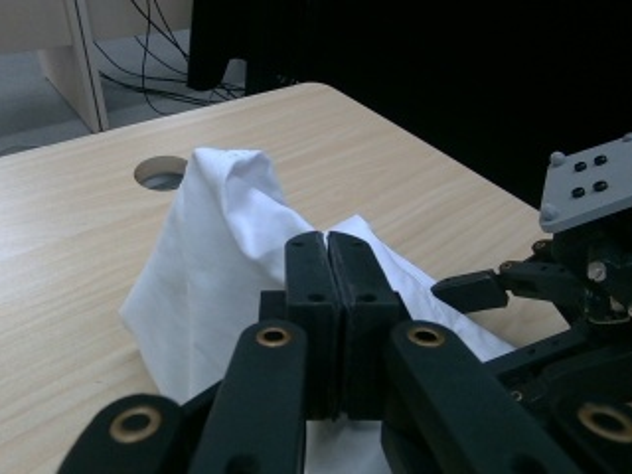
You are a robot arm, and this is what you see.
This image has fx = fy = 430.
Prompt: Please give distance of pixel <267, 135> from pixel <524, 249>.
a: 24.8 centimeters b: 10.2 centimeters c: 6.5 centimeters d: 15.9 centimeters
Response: a

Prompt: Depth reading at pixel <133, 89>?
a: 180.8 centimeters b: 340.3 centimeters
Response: a

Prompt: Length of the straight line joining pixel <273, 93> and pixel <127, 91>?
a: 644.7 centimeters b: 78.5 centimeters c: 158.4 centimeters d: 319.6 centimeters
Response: c

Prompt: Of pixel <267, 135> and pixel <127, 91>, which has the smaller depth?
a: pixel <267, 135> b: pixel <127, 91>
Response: a

